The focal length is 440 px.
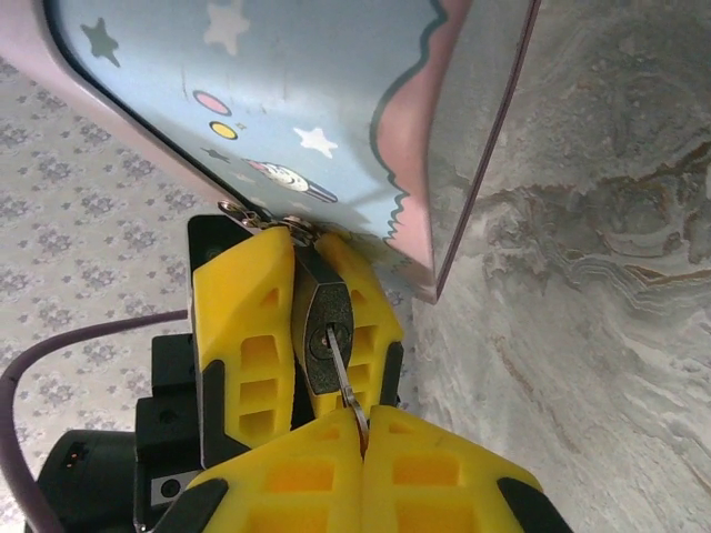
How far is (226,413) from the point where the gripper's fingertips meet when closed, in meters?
0.044

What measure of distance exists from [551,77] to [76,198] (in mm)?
711

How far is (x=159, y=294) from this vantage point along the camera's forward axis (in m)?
0.681

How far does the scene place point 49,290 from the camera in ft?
2.197

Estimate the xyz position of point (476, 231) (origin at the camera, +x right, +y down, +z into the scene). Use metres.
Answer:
(0.102, -0.031, 0.373)

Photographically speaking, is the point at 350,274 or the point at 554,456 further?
the point at 554,456

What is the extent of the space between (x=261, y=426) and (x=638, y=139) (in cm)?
18.4

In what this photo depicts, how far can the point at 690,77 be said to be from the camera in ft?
0.502

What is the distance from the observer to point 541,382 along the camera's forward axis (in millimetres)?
272

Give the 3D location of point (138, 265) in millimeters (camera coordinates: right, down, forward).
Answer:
(-346, -2, 683)

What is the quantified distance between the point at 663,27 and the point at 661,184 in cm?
5.9

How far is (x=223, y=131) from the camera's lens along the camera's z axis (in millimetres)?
71

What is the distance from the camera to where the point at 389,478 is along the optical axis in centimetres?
6.5

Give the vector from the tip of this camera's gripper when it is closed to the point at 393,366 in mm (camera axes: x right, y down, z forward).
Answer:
(10, -5, 40)

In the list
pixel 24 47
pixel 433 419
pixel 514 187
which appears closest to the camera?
pixel 24 47

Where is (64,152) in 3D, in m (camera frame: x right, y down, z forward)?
(-0.468, -0.184, 0.689)

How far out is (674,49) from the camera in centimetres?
15.9

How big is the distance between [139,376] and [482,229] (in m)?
0.577

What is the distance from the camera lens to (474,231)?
1.232 ft

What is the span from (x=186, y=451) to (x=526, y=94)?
26.8 cm

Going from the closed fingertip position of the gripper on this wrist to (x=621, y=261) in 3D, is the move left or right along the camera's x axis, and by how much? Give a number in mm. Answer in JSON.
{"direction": "right", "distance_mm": 118}

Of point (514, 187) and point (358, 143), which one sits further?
point (514, 187)

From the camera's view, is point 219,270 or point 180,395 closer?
point 219,270

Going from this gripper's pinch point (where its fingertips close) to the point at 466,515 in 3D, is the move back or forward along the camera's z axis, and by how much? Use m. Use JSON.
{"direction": "back", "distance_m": 0.034}

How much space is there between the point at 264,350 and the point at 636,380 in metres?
0.166

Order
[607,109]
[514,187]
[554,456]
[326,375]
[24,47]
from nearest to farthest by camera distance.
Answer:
[24,47], [326,375], [607,109], [554,456], [514,187]

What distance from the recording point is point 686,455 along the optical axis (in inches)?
6.45
